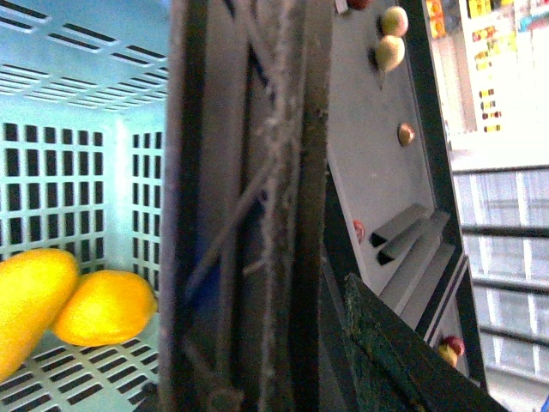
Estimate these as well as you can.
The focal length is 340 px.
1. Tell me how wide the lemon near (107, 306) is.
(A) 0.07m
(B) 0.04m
(A)
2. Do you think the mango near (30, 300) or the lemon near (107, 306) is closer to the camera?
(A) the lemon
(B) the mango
(B)
